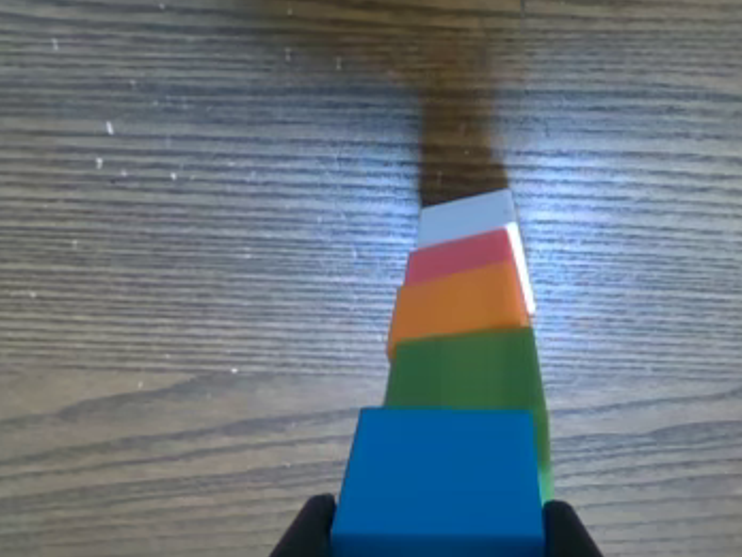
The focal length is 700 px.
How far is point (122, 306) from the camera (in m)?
0.21
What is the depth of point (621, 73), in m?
0.18
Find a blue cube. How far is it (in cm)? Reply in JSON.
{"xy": [436, 536], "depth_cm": 7.8}
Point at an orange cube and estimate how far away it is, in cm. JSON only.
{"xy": [487, 291], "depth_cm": 14.4}
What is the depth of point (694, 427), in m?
0.23
